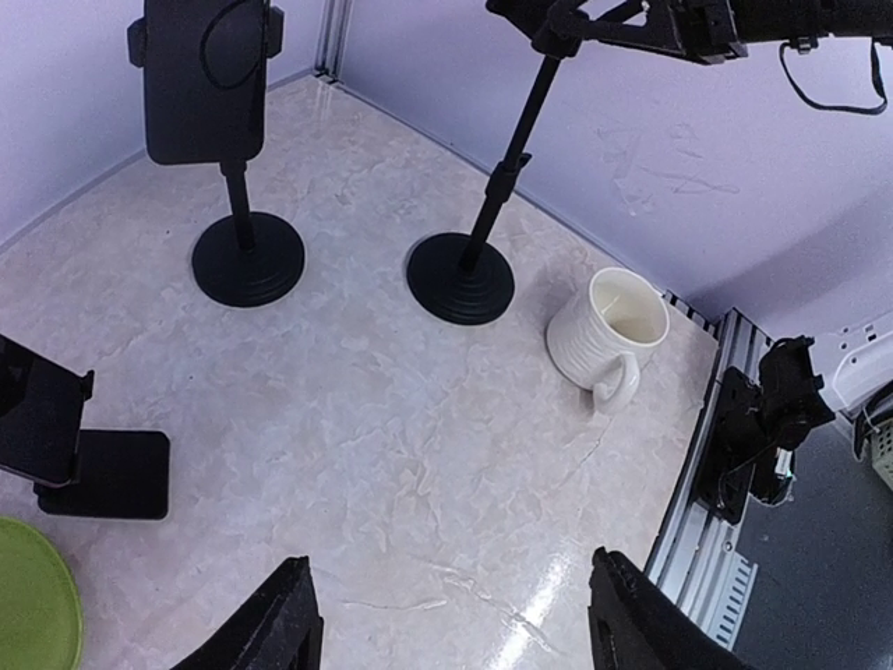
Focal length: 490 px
Suppose someone pokes the white cup so it slides left in the picture; does it go toward the centre or away from the centre of the frame?
toward the centre
Between the white cup and the image centre, which has the smaller pixel x-coordinate, the object or the centre?
the centre
